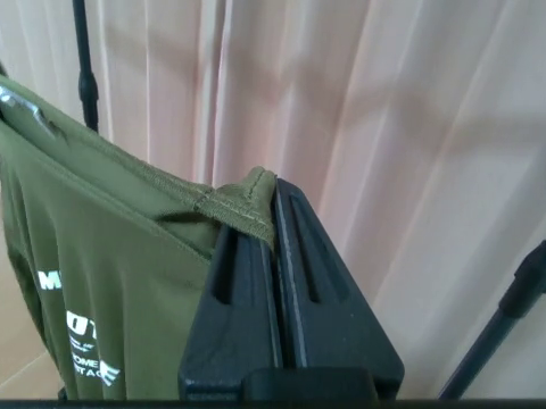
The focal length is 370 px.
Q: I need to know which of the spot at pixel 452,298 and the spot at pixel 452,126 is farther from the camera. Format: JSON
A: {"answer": "spot at pixel 452,298"}
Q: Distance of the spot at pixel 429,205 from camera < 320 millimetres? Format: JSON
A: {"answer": false}
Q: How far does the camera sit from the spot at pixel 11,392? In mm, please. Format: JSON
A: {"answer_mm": 829}
